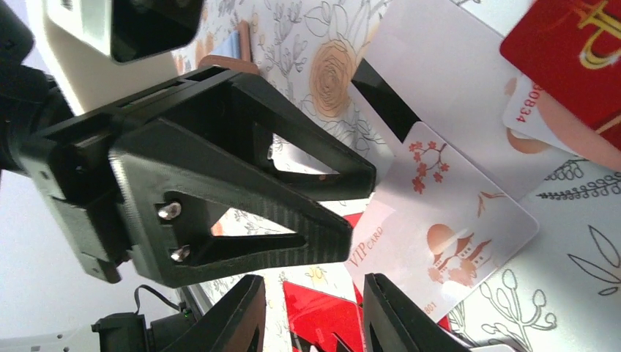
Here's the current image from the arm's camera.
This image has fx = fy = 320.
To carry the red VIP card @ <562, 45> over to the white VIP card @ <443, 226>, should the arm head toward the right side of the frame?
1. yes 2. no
2
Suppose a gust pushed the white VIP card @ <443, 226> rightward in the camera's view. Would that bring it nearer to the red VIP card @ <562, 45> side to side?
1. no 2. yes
2
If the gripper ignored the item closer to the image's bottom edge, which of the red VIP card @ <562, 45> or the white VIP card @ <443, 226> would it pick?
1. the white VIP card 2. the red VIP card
2
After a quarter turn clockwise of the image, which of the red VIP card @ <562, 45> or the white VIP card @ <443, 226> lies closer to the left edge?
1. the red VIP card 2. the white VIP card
2
